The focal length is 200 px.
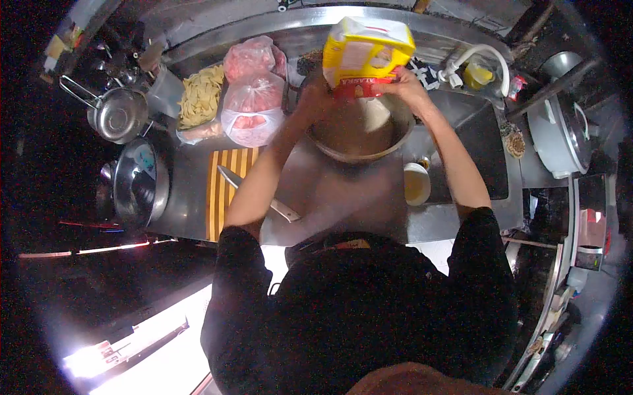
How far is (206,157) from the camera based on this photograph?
633 millimetres

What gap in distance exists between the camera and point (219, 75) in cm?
52.1

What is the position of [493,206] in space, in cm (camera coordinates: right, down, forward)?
(61.6, 4.9, 53.3)

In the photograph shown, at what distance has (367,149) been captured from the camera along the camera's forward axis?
559 mm

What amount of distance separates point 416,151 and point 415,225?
511 mm

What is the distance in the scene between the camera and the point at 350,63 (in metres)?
0.286

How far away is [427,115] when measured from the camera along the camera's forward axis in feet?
1.010

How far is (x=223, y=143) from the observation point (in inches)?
23.96

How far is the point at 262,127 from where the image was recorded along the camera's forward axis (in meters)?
0.471

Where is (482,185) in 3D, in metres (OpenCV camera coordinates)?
(0.285, -0.012, 0.279)

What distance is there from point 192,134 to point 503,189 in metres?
1.172

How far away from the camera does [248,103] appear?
425mm

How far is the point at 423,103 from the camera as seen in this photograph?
30.7 centimetres

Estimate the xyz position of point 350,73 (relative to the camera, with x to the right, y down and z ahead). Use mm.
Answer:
(51, -217, 321)
